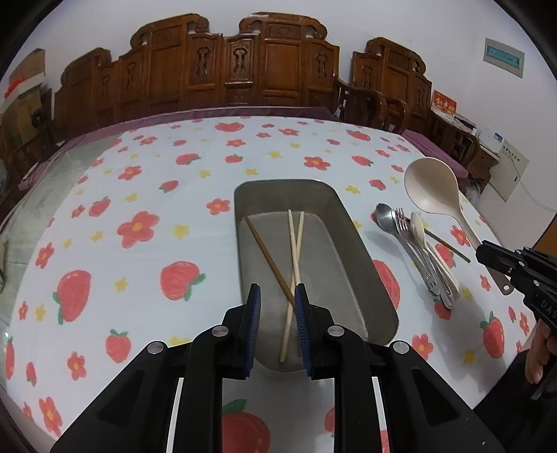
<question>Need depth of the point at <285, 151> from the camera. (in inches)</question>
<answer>17.1</answer>
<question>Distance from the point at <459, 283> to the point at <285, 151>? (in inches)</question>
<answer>16.5</answer>
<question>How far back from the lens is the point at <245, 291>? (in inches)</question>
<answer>8.4</answer>
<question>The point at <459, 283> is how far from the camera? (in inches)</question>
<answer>9.3</answer>
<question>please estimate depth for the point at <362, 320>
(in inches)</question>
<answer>7.9</answer>
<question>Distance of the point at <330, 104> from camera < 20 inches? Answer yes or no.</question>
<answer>No</answer>
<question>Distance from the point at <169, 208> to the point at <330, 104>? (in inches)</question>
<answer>48.9</answer>
